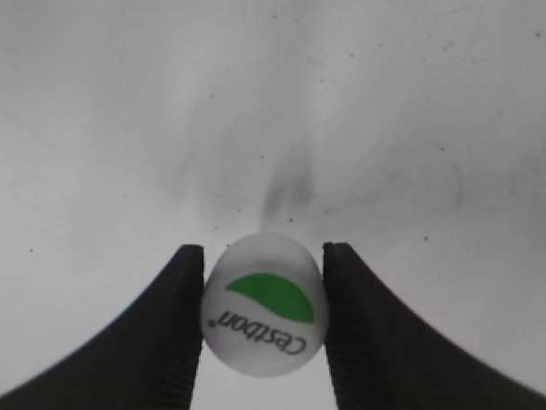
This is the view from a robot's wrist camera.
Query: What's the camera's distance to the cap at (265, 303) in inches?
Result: The cap at (265, 303) sits 4.0 inches from the camera.
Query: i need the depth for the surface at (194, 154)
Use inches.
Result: Measured from the camera, the surface at (194, 154) is 4.9 inches away.
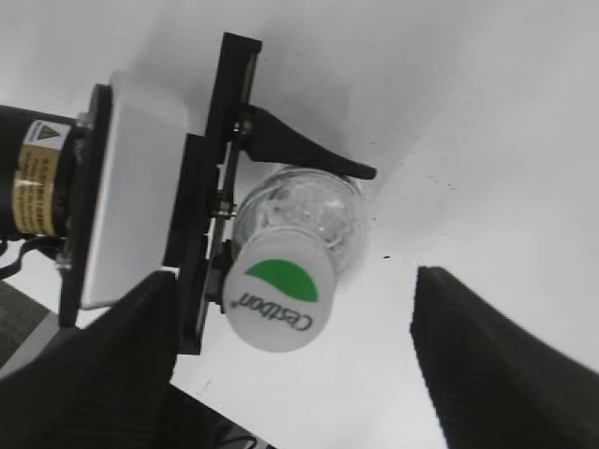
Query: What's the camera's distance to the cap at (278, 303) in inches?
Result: The cap at (278, 303) sits 4.7 inches from the camera.
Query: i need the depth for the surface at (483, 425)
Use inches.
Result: Measured from the camera, the surface at (483, 425) is 3.3 inches away.
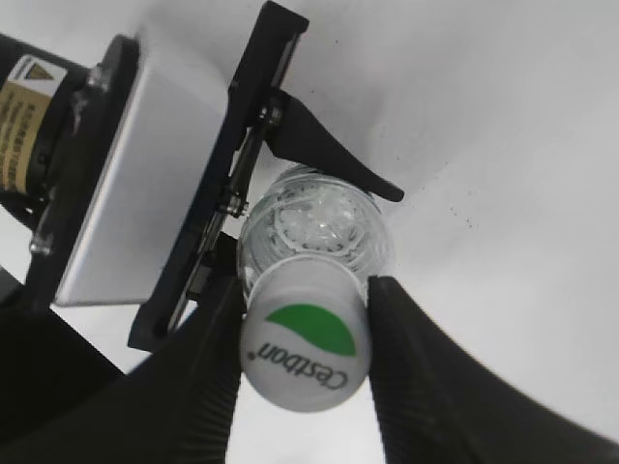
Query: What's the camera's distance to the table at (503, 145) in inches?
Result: The table at (503, 145) sits 10.2 inches from the camera.
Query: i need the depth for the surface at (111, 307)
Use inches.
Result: Measured from the camera, the surface at (111, 307) is 12.0 inches away.
